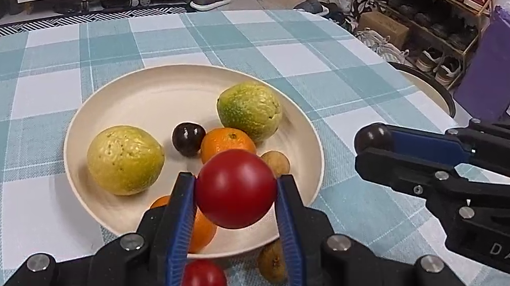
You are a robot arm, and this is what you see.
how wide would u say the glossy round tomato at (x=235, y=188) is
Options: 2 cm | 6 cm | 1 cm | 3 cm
3 cm
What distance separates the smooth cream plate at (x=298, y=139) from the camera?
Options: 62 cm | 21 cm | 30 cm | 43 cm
30 cm
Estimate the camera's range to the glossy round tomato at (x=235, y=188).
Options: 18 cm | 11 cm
11 cm
